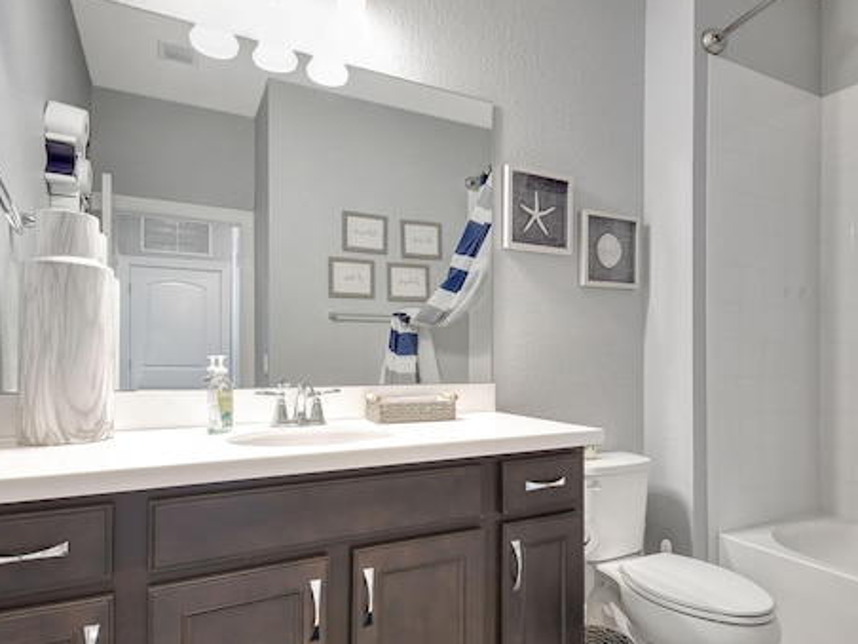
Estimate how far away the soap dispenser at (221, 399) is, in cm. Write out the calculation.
Endpoints: (217, 354), (221, 433)
Actual span ≈ 20.4 cm
Span in the image = √((221 - 217)² + (433 - 354)²) = 79 px
Focal length ≈ 570 px
Distance = focal length × actual span / span in the image = 570 × 20.4 / 79 = 147.2 cm
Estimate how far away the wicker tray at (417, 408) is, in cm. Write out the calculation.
Endpoints: (365, 409), (457, 407)
Actual span ≈ 27.7 cm
Span in the image = √((457 - 365)² + (409 - 407)²) = 92 px
Distance = focal length × actual span / span in the image = 570 × 27.7 / 92 = 171.6 cm
